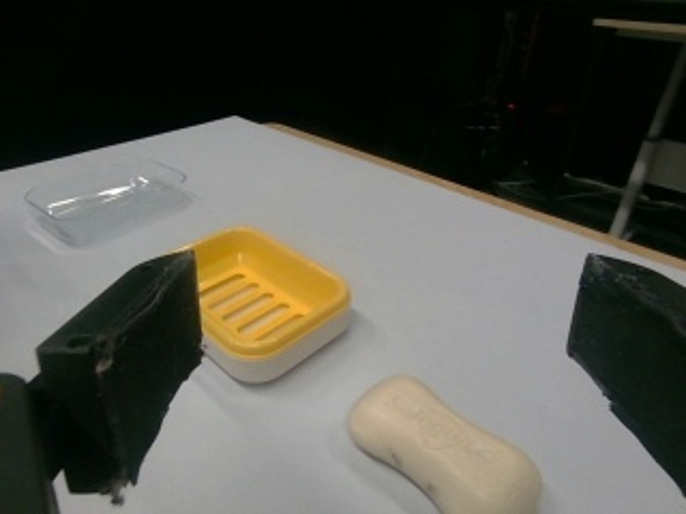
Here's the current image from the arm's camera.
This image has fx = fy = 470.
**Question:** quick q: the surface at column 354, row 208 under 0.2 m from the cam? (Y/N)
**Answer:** N

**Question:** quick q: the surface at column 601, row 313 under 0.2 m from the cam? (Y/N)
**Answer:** Y

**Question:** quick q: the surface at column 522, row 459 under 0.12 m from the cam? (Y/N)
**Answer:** N

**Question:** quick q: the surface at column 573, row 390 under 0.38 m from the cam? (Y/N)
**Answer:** Y

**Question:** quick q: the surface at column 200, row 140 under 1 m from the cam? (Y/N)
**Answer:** Y

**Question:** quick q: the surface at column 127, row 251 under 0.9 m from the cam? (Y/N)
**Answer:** Y

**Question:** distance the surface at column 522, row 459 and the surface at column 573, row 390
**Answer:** 0.097 m

